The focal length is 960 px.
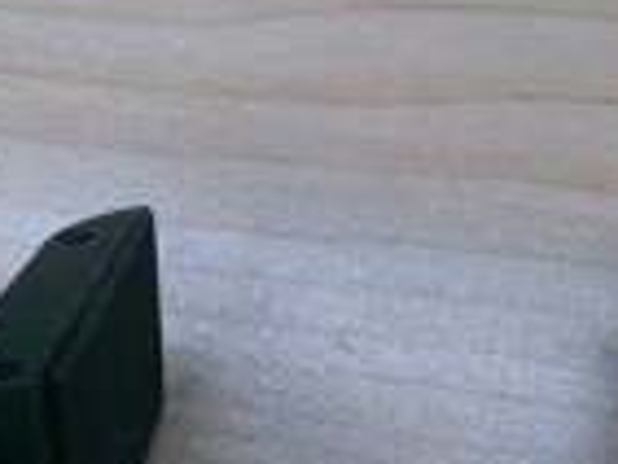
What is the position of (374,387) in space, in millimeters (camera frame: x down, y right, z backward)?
(18, 8, -110)

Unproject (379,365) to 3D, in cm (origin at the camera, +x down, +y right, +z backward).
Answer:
(1.6, 0.8, -11.1)

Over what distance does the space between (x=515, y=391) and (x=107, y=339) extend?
52 millimetres

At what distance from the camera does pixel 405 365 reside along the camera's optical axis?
4.36 inches

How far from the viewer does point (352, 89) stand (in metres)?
0.13

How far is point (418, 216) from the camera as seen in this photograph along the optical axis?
0.396 feet

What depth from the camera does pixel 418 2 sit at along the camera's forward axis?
138 millimetres

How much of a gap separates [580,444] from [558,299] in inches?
0.71

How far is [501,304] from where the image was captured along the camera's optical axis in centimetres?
11.4

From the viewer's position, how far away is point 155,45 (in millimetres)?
135

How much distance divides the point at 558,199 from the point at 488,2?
3.4 centimetres

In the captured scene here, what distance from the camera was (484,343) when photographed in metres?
0.11

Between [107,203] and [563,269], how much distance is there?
2.28 inches

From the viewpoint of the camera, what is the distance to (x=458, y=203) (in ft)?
0.40

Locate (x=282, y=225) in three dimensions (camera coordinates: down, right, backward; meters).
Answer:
(-0.001, -0.003, -0.120)

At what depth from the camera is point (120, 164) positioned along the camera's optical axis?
0.412 ft

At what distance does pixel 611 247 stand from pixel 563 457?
28 millimetres

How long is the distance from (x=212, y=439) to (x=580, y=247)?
51 mm
